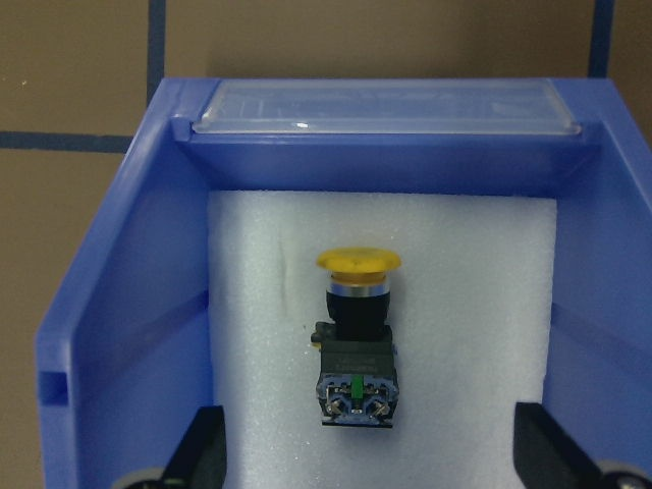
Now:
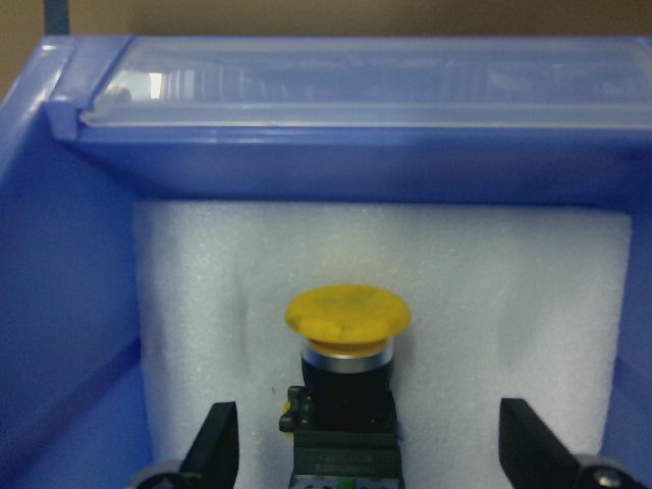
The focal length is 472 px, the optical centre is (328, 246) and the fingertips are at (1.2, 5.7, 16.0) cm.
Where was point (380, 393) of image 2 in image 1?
[381, 315]
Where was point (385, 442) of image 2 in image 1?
[384, 349]
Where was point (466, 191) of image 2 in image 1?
[440, 181]
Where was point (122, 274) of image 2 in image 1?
[199, 242]
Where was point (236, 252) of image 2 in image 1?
[281, 225]
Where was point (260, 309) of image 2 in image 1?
[296, 267]
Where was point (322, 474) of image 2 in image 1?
[340, 372]
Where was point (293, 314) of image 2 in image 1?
[322, 258]
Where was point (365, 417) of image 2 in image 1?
[370, 332]
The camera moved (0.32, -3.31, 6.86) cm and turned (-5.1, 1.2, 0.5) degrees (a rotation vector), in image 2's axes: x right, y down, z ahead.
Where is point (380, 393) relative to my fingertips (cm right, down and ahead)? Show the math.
Match in image 1: (381, 315)
Lens distortion: small
Without the rotation = (381, 315) rotated by (5.1, -1.2, -0.5) degrees = (371, 272)
Disparity in y = 272 - 393 = -121 px
Pixels from centre = 272 - 246 = 26 px
Depth = (focal length * move down - pixels from centre * move ahead) / disparity = (472 * (-3.31) - 26 * 6.86) / (-121) = (-1562.32 - 178.36) / (-121) = -1740.68 / (-121) = 14.4 cm
Right of the camera = (x - centre x) * depth / focal length = (380 - 328) * 14.4 / 472 = 1.6 cm
Down from the camera = (y - centre y) * depth / focal length = (393 - 246) * 14.4 / 472 = 4.5 cm
Offset = (right, down, depth) - fingertips = (1.6, 4.5, 14.4) - (1.2, 5.7, 16.0) = (0.4, -1.2, -1.6) cm
Between the fingers? maybe
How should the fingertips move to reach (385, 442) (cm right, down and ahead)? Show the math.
Match in image 1: (384, 349)
Lens distortion: small
Without the rotation = (384, 349) rotated by (5.1, -1.2, -0.5) degrees = (374, 305)
Disparity in y = 305 - 442 = -137 px
Pixels from centre = 305 - 246 = 59 px
Depth = (focal length * move down - pixels from centre * move ahead) / disparity = (472 * (-3.31) - 59 * 6.86) / (-137) = (-1562.32 - 404.74) / (-137) = -1967.06 / (-137) = 14.4 cm
Right of the camera = (x - centre x) * depth / focal length = (385 - 328) * 14.4 / 472 = 1.7 cm
Down from the camera = (y - centre y) * depth / focal length = (442 - 246) * 14.4 / 472 = 6.0 cm
Offset = (right, down, depth) - fingertips = (1.7, 6.0, 14.4) - (1.2, 5.7, 16.0) = (0.5, 0.3, -1.6) cm
Between the fingers? yes
